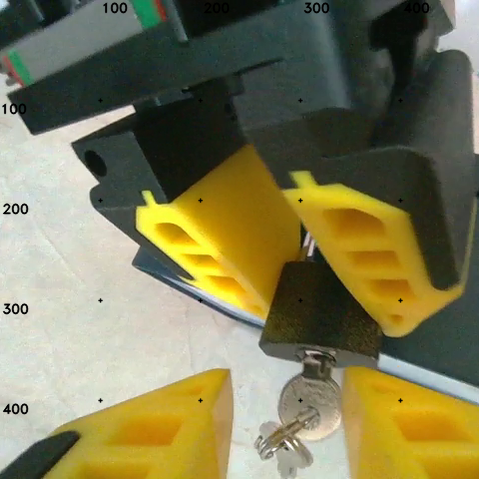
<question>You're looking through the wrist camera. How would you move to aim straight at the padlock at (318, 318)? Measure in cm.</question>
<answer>0.8 right / 0.9 up</answer>
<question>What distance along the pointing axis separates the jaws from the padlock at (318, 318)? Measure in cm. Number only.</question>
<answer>1.5</answer>
